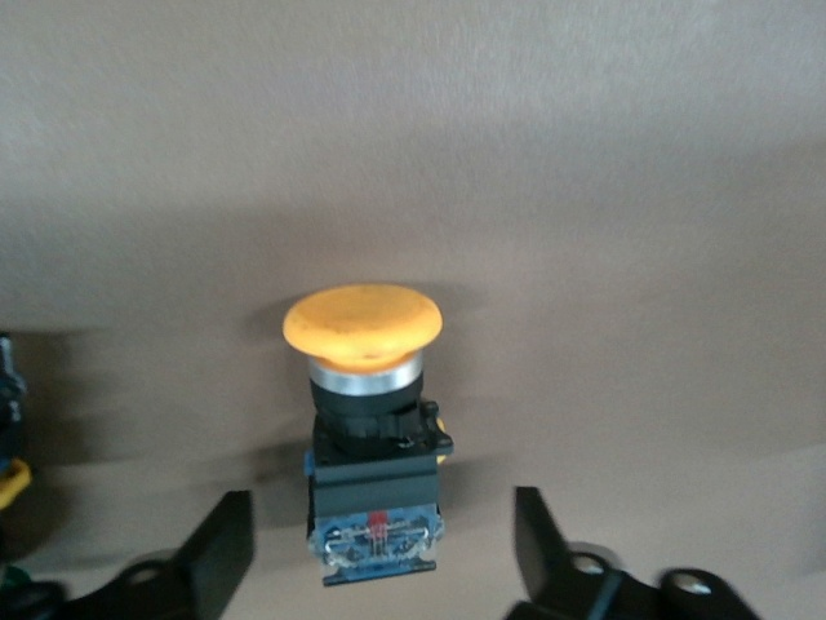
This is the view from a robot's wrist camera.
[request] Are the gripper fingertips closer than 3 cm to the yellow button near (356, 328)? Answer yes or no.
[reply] no
